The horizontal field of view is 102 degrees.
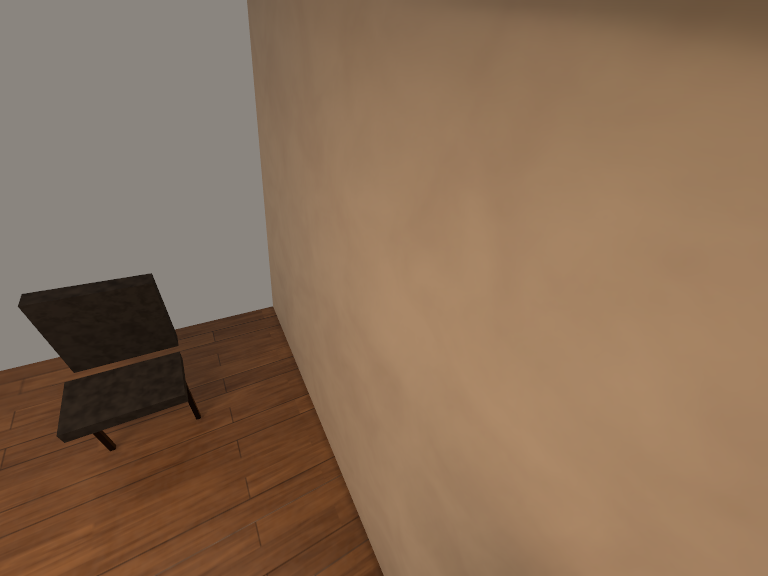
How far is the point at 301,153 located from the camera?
4.648ft

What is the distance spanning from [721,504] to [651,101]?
0.493 meters

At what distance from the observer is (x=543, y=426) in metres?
0.588

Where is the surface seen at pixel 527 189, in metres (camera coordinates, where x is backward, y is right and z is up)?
(-0.512, 0.236, 0.162)

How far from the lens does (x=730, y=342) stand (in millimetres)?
345

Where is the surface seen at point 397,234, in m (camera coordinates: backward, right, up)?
(-0.877, 0.038, 0.151)

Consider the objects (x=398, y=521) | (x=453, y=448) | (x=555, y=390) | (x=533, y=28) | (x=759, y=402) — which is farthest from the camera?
(x=398, y=521)

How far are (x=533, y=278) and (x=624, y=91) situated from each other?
27.6 centimetres

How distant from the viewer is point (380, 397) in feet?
4.068

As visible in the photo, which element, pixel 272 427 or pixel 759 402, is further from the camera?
pixel 272 427

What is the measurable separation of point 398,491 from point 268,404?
1.429 metres

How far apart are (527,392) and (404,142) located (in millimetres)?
623

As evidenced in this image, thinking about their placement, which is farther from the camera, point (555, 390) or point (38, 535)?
point (38, 535)

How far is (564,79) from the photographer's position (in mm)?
431

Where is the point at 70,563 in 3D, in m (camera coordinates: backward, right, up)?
(-1.589, -1.598, -1.404)

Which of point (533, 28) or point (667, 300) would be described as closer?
point (667, 300)

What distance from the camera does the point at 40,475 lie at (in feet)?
5.993

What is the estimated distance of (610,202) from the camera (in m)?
0.415

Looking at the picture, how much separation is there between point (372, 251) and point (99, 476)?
7.381 feet

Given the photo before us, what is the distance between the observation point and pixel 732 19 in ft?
0.972

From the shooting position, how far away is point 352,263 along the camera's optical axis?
1191 mm

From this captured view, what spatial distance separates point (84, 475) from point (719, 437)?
281.0cm

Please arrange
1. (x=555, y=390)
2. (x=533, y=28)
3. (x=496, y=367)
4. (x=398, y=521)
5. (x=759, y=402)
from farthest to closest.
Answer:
(x=398, y=521) > (x=496, y=367) > (x=555, y=390) > (x=533, y=28) > (x=759, y=402)
